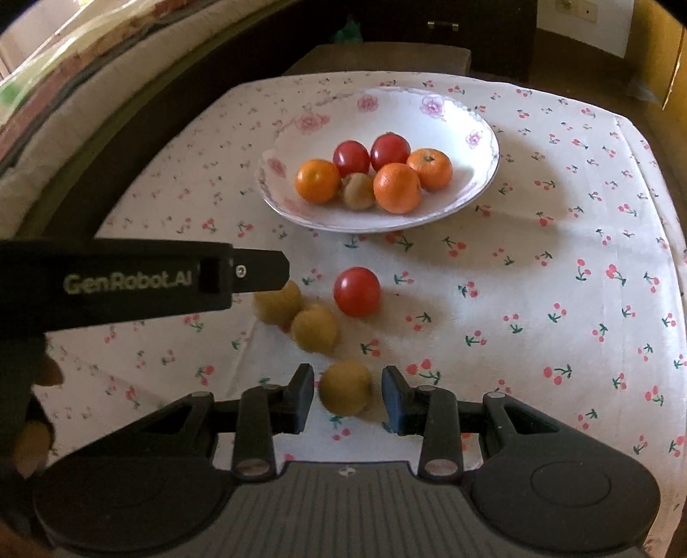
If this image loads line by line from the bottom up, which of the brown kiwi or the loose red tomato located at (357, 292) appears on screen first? the brown kiwi
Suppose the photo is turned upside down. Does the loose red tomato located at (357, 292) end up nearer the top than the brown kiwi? no
